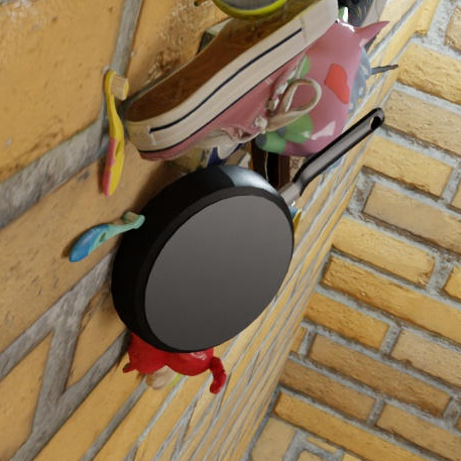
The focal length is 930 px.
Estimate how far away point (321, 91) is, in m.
1.01
